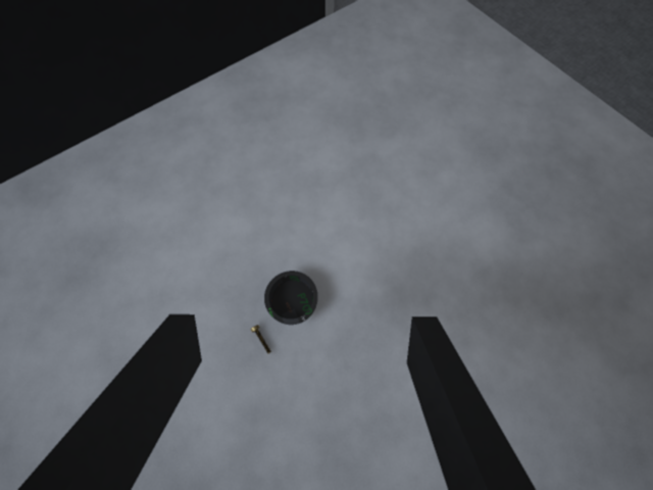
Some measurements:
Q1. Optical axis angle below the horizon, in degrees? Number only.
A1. 70

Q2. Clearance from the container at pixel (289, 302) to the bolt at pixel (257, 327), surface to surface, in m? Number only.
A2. 0.014

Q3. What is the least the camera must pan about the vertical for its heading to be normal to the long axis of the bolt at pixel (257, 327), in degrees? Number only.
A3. 55

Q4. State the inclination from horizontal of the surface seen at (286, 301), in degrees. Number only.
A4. 0

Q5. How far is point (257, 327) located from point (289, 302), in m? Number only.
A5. 0.032

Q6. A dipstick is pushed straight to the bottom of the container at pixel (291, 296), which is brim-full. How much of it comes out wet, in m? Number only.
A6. 0.015

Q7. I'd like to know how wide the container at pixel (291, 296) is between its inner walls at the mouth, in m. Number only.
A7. 0.036

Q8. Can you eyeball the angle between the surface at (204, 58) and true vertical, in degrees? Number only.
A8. 0

